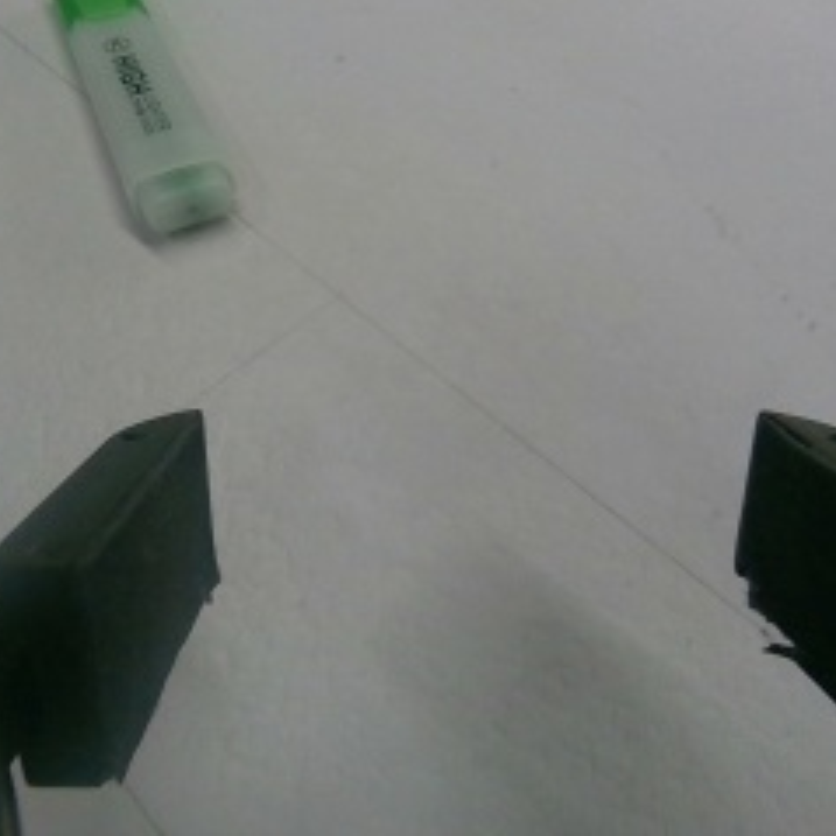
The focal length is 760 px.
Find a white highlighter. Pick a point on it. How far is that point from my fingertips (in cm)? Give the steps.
Where the fingertips would meet: pixel (468, 460), depth ≈ 11.2 cm
White highlighter: pixel (159, 141), depth ≈ 18.1 cm
Forward = object depth - fingertip depth = 18.1 - 11.2 = 6.9 cm
Right of the fingertips ≈ -6.8 cm
Down from the fingertips ≈ -7.2 cm
Total distance = √(forward² + right² + down²) = √(6.9² + (-6.8)² + (-7.2)²) = 12.1 cm
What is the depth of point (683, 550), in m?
0.147
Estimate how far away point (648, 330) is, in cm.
17.5
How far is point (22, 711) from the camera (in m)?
0.069
